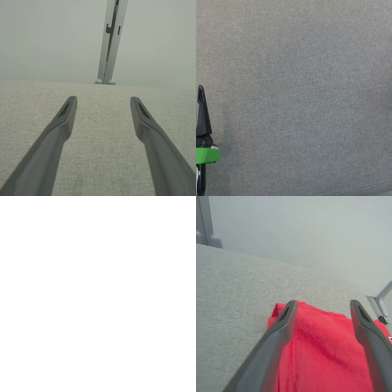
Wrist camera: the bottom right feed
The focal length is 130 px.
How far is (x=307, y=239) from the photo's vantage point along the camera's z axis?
57.4cm

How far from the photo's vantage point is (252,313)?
214 millimetres

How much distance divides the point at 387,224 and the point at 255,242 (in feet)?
1.86

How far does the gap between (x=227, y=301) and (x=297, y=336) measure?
4.75 inches

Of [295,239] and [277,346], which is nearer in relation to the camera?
[277,346]

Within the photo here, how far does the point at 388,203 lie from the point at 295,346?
24.21 inches

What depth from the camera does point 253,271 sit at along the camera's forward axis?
0.29 m

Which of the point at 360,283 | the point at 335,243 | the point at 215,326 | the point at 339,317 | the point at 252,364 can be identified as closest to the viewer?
the point at 252,364

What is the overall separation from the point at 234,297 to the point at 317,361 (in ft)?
0.52

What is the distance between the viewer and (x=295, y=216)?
20.37 inches

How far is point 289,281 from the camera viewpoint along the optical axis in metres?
0.29

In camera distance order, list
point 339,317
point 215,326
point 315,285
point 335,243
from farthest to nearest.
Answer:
1. point 335,243
2. point 315,285
3. point 339,317
4. point 215,326

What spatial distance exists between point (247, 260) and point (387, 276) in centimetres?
73.4

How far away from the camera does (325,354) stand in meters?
0.17

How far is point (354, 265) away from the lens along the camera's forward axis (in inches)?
25.56

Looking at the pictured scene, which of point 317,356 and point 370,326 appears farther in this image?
point 317,356

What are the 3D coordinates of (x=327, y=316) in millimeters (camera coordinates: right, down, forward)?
(51, 35, 201)

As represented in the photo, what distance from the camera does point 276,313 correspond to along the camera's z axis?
0.19 meters

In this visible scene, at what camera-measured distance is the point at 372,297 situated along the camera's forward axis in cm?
81.0

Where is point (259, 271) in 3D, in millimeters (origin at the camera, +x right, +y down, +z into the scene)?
(-69, -47, 295)

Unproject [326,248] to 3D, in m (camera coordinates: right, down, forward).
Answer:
(0.147, -0.206, 0.597)

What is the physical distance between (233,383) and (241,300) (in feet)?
0.59

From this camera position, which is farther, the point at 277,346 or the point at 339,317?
the point at 339,317
